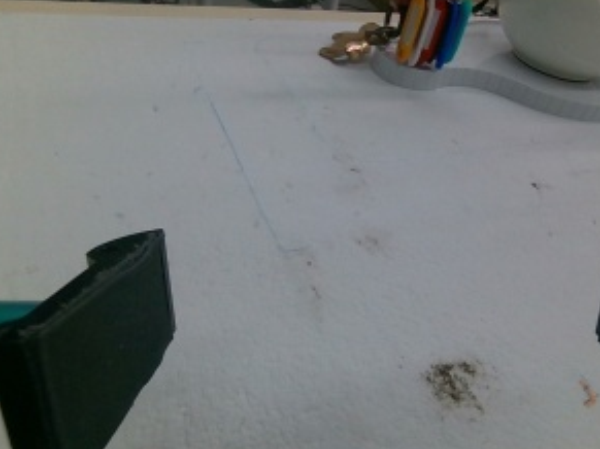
need distance the spot at pixel (x=565, y=369) to the spot at pixel (x=77, y=11)
(Unit: cm) Roughly is fine. Answer in a sentence.
Answer:
It comes to 41 cm.
whats closer to the camera the spot at pixel (x=598, y=13) or the spot at pixel (x=565, y=369)
Tell me briefly.
Answer:
The spot at pixel (x=565, y=369).
Which is the more distant of the spot at pixel (x=77, y=11) and the spot at pixel (x=135, y=318)? Answer in a sentence.
Answer:
It would be the spot at pixel (x=77, y=11).
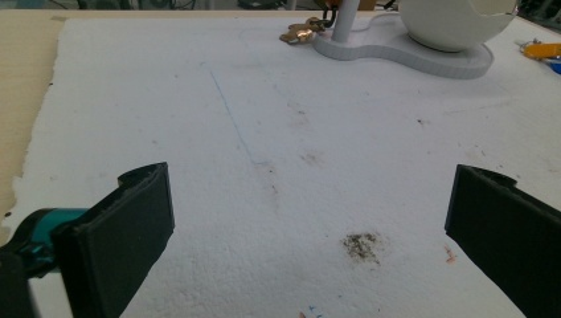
need distance the spot at pixel (x=295, y=257) to the spot at pixel (x=154, y=127)
(Unit: cm) Roughly is fine. Answer in a sentence.
Answer:
It comes to 14 cm.
whats closer to the camera the spot at pixel (x=320, y=73) or the spot at pixel (x=259, y=196)
Tell me briefly.
Answer:
The spot at pixel (x=259, y=196).
Which is the more distant of the spot at pixel (x=515, y=25) and the spot at pixel (x=154, y=127)? Answer in a sentence.
Answer:
It would be the spot at pixel (x=515, y=25).
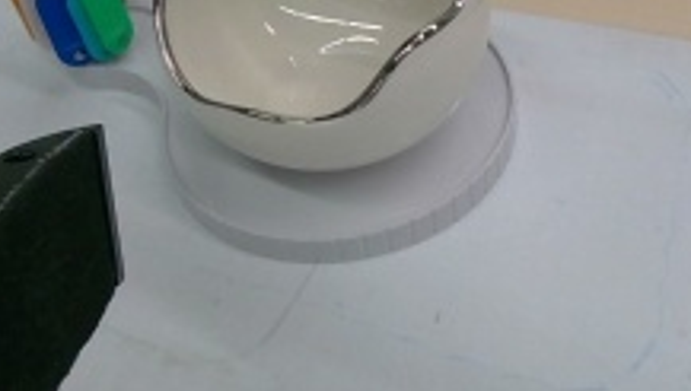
need distance the spot at pixel (x=444, y=27) to the spot at pixel (x=431, y=144)
(Unit: cm) Roughly is fine. Answer in a sentence.
Answer:
It comes to 8 cm.
whats closer to the camera the spot at pixel (x=622, y=240) or the spot at pixel (x=444, y=27)
Tell me briefly.
Answer:
The spot at pixel (x=444, y=27).
